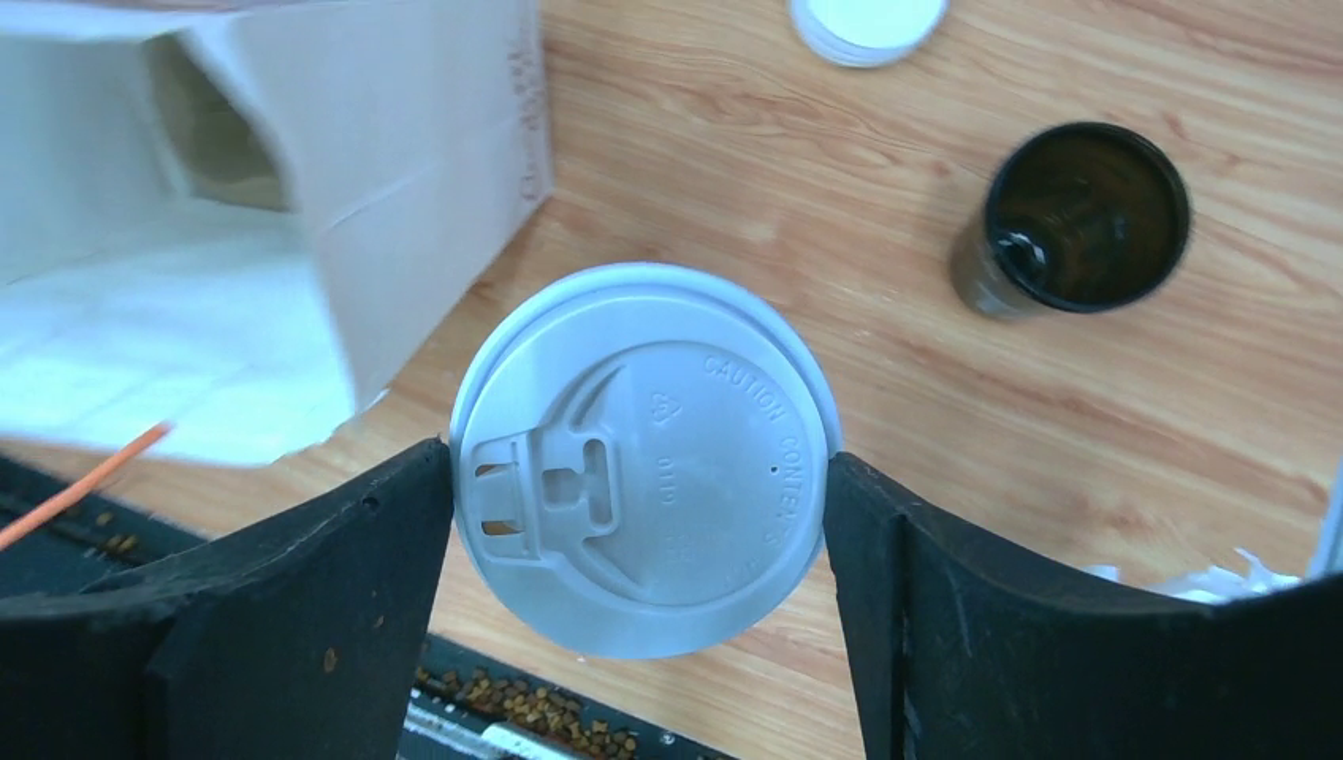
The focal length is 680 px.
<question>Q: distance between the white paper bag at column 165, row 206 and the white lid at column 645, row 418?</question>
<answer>approx. 0.391 m</answer>
